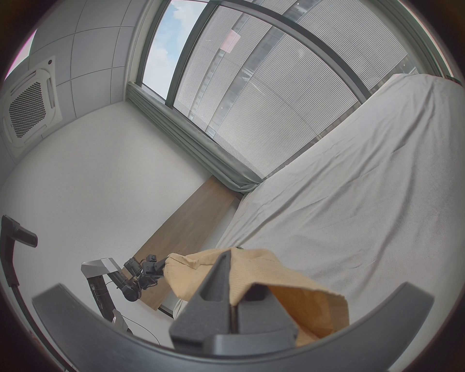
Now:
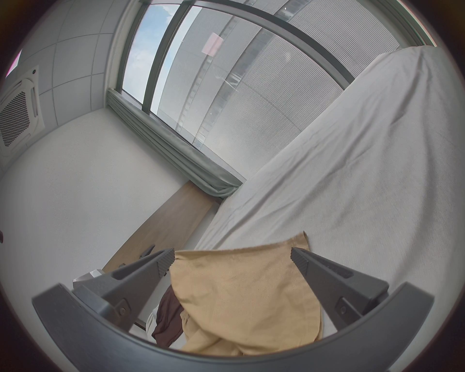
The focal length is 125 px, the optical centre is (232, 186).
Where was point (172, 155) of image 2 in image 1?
[197, 151]
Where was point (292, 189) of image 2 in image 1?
[320, 190]
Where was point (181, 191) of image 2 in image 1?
[205, 185]
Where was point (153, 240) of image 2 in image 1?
[181, 230]
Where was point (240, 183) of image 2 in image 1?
[261, 180]
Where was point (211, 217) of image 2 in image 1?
[232, 210]
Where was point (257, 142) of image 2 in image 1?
[279, 143]
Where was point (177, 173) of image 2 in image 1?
[200, 168]
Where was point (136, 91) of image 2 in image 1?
[158, 85]
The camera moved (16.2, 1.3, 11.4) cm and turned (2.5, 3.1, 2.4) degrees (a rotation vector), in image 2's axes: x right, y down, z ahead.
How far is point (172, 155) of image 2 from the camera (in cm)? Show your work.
In image 1: (197, 151)
Lens distortion: too large to triangulate
Estimated depth ≈ 129.9 cm
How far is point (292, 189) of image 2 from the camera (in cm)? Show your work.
In image 1: (320, 190)
Lens distortion: too large to triangulate
Estimated depth ≈ 39.5 cm
